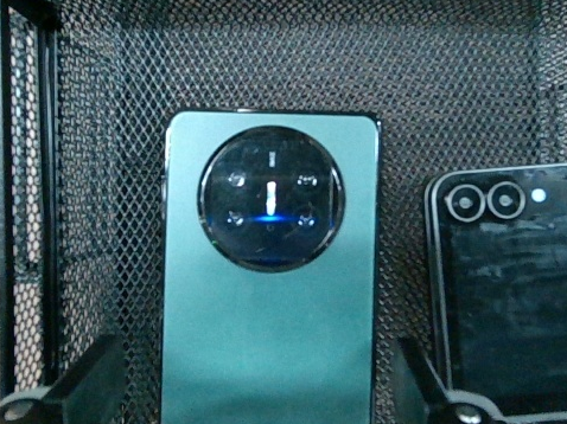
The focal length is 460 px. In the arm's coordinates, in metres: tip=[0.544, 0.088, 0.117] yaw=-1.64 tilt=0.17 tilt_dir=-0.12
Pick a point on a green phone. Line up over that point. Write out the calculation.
Green phone: at (269, 281)
Where the gripper would land: (262, 348)
Gap right in the image ~ 0.004 m
Gap up in the image ~ 0.027 m
Image right, in the arm's axes = (cos(yaw), sin(yaw)) = (cos(-1.64), sin(-1.64)) = (-0.069, -0.998)
Image up, in the arm's axes = (-sin(yaw), cos(yaw)) = (0.998, -0.069)
Move = gap right * image right + gap up * image up = 0.004 * (-0.069, -0.998) + 0.027 * (0.998, -0.069) = (0.027, -0.006) m
New position = tip + move = (0.544, 0.088) + (0.027, -0.006) = (0.571, 0.082) m
Length of the move = sqrt(0.027**2 + (-0.006)**2) = 0.028 m
Lined up before the move (within 0.02 m)? 0.028 >= 0.02, so no
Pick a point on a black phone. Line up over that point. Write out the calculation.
Black phone: at (546, 307)
Where the gripper would land: (262, 348)
Gap right in the image ~ 0.093 m
Gap up in the image ~ 0.017 m
Image right, in the arm's axes = (cos(yaw), sin(yaw)) = (cos(-1.64), sin(-1.64)) = (-0.069, -0.998)
Image up, in the arm's axes = (-sin(yaw), cos(yaw)) = (0.998, -0.069)
Move = gap right * image right + gap up * image up = 0.093 * (-0.069, -0.998) + 0.017 * (0.998, -0.069) = (0.011, -0.094) m
New position = tip + move = (0.544, 0.088) + (0.011, -0.094) = (0.555, -0.006) m
Length of the move = sqrt(0.011**2 + (-0.094)**2) = 0.095 m
Lined up before the move (within 0.02 m)? 0.095 >= 0.02, so no
